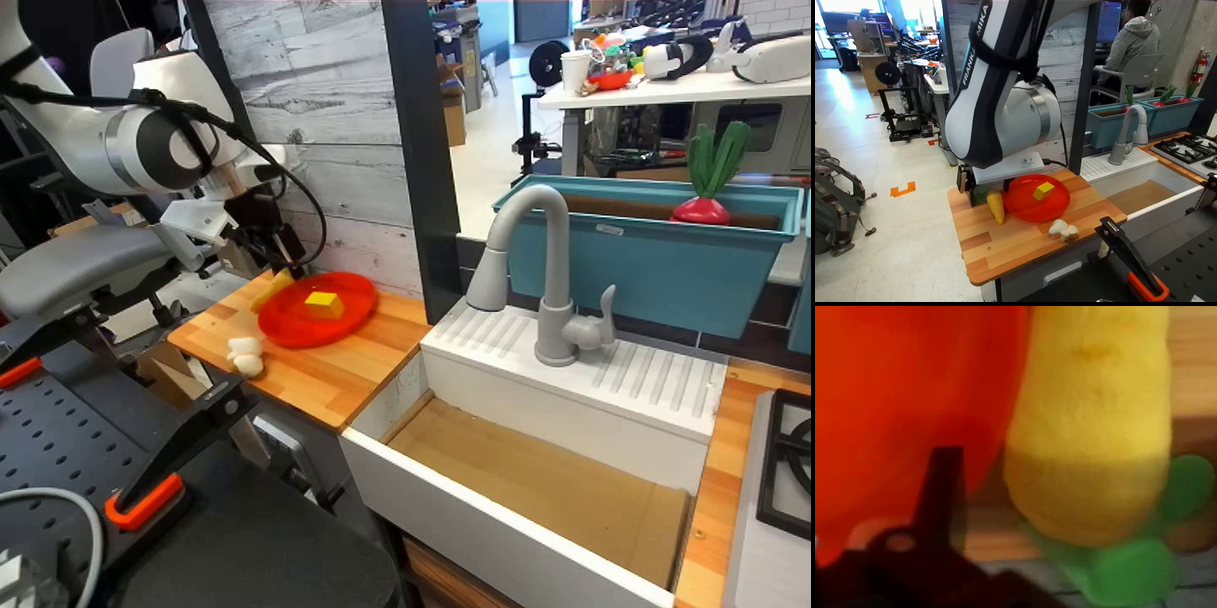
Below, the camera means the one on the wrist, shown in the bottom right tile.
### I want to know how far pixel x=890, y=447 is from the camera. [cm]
around 19.7 cm

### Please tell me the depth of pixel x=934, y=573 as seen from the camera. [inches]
around 4.3 in

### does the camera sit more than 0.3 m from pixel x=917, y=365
no

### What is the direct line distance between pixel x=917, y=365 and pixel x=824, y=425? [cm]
around 3.2 cm

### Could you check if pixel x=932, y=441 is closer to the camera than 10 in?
yes

